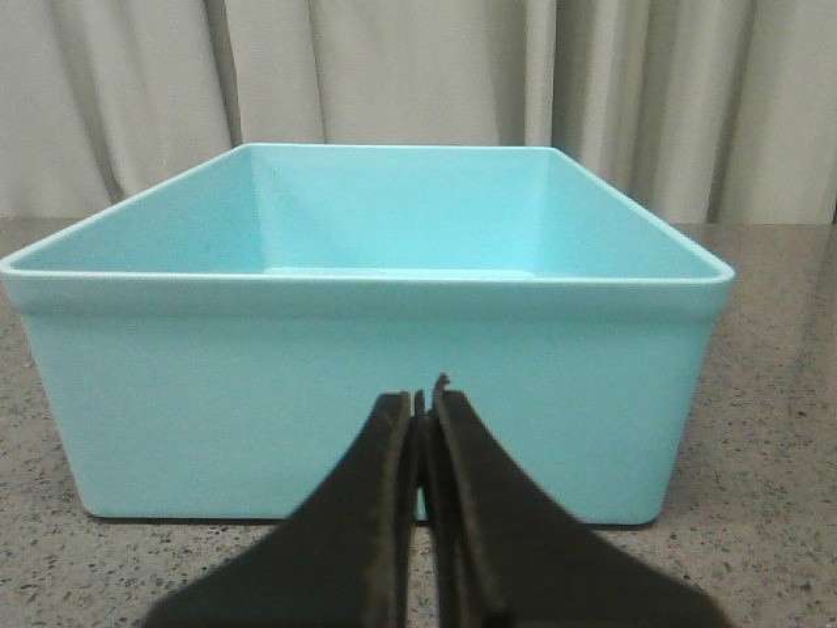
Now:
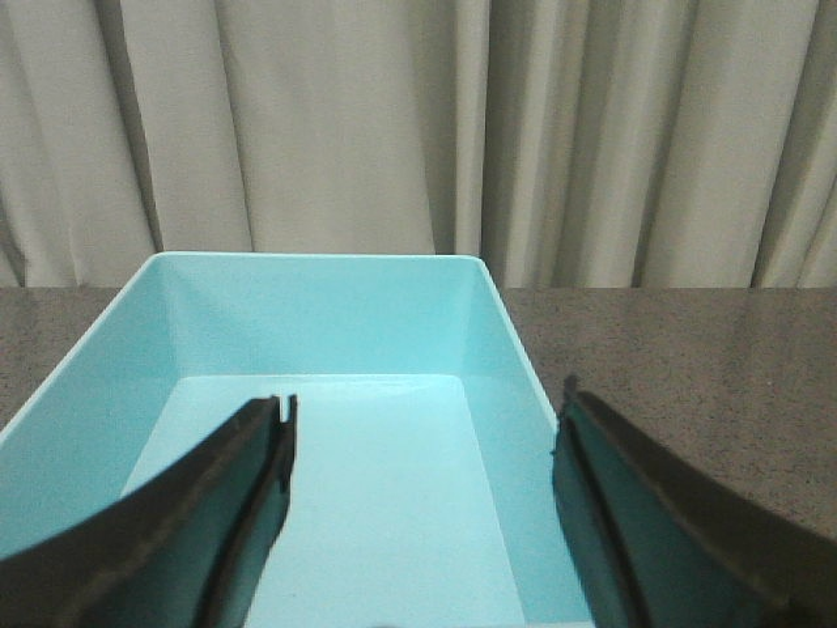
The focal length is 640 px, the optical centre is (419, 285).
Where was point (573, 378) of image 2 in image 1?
hidden
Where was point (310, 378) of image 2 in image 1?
[386, 272]
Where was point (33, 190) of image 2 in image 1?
[131, 121]
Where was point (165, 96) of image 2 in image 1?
[253, 24]
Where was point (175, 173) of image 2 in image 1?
[260, 101]
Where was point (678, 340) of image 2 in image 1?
[757, 256]
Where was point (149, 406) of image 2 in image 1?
[239, 276]
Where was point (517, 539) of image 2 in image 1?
hidden
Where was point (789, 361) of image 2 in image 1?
out of view
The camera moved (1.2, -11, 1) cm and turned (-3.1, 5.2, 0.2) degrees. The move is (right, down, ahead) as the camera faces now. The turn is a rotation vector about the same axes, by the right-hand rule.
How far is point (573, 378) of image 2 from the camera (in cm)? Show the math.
Match in image 1: hidden, so can't triangulate
Depth ≈ 51.8 cm
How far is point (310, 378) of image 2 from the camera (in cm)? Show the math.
Match in image 1: (386, 272)
Lens distortion: small
With the camera's turn undone = (386, 272) rotated by (3.1, -5.2, -0.2) degrees = (327, 237)
Disparity in y = 237 − 378 = -141 px
Pixels from centre = 237 − 285 = -48 px
Depth = (focal length × move down − pixels from centre × move ahead) ÷ disparity = (640 × (-11) − (-48) × 1) ÷ (-141) = (-7040 − (-48)) ÷ (-141) = -6992 ÷ (-141) = 49.6 cm
